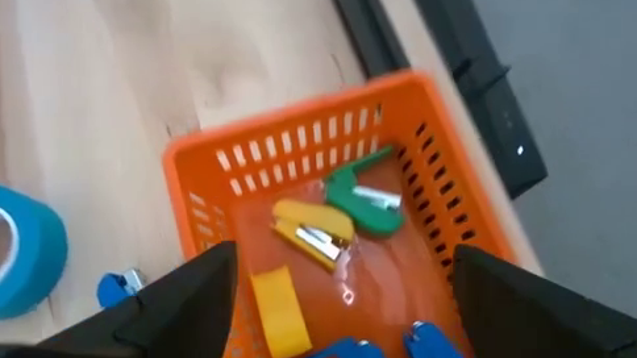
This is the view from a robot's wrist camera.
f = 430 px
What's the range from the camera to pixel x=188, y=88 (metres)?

Around 0.239m.

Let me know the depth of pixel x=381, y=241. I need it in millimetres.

Around 210mm.

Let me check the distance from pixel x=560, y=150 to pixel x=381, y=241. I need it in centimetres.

Around 111.6cm.

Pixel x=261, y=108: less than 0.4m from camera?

Yes.

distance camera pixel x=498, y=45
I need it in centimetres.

Around 124.1cm.

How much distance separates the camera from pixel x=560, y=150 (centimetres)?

Around 114.2cm.

